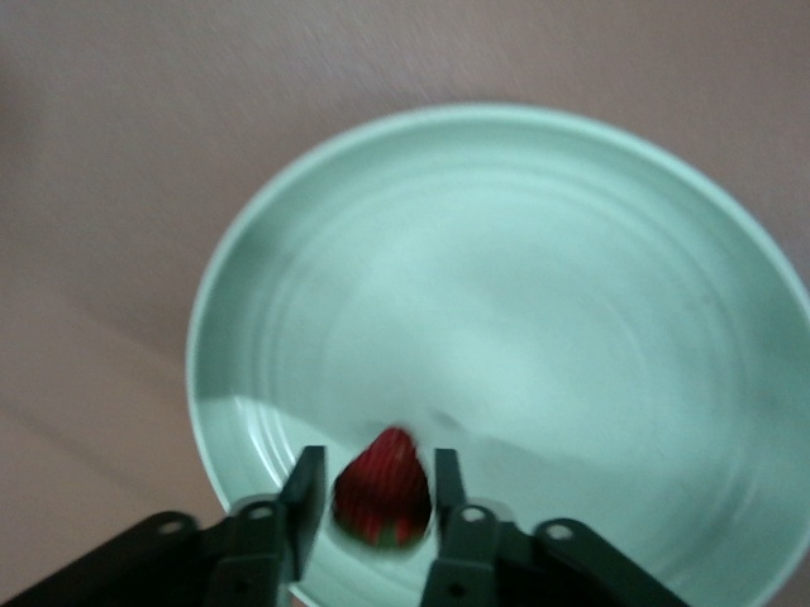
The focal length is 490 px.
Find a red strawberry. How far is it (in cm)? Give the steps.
Position in the image: (381, 505)
Opposite edges: (355, 459), (423, 532)
Apparent span = √((423 - 355)² + (532 - 459)²) = 100 px
Physical span ≈ 2.8 cm
Depth = focal length × physical span / apparent span = 490 × 2.8 / 100 = 13.7 cm
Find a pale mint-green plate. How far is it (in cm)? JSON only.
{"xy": [515, 283], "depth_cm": 16.0}
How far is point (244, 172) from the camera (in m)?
0.17
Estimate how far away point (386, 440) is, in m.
0.15
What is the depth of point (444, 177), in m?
0.15
